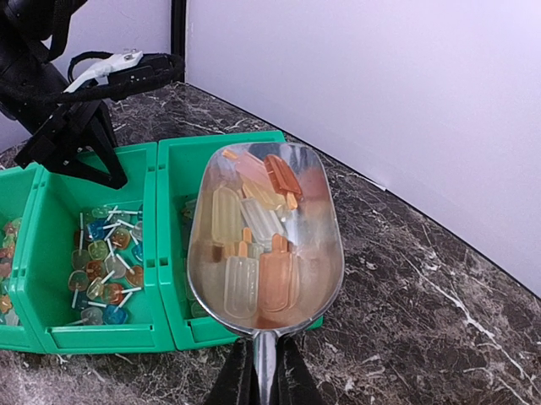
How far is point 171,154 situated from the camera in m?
0.261

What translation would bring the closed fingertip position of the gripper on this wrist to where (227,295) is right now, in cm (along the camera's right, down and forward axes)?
(-1.3, -1.9, 0.4)

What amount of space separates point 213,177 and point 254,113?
555 mm

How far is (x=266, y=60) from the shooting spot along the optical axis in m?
0.562

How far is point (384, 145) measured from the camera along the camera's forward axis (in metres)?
0.483

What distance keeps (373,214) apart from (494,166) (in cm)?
22.3

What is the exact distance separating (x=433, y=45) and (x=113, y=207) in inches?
19.29

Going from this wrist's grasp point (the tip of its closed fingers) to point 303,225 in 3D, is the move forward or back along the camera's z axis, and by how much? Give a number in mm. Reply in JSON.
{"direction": "forward", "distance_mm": 29}

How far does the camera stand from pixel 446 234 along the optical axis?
0.425 meters

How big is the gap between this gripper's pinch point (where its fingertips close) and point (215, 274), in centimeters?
3.3

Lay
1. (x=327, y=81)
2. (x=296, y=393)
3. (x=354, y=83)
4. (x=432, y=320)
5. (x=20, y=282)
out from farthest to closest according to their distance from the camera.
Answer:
(x=327, y=81) → (x=354, y=83) → (x=432, y=320) → (x=20, y=282) → (x=296, y=393)

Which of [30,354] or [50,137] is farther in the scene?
[30,354]

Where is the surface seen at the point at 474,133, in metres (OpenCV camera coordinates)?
(0.331, -0.108, 0.360)

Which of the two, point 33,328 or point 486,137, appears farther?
point 486,137

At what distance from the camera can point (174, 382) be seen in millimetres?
231

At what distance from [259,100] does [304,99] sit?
122 millimetres

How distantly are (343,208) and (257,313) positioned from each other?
0.369 metres

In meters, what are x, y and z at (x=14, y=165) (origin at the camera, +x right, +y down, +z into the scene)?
(-0.471, -0.071, 0.407)

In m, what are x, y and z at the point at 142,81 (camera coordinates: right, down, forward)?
(-0.092, -0.093, 0.196)

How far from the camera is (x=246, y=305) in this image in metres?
0.096

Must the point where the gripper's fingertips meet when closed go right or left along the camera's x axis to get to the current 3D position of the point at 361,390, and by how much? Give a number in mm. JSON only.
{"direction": "right", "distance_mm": 101}

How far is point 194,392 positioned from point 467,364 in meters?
0.322

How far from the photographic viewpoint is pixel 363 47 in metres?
0.420

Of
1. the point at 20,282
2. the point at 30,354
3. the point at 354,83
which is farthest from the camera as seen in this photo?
the point at 354,83

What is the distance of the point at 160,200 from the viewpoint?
0.220 metres

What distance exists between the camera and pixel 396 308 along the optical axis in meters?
0.319
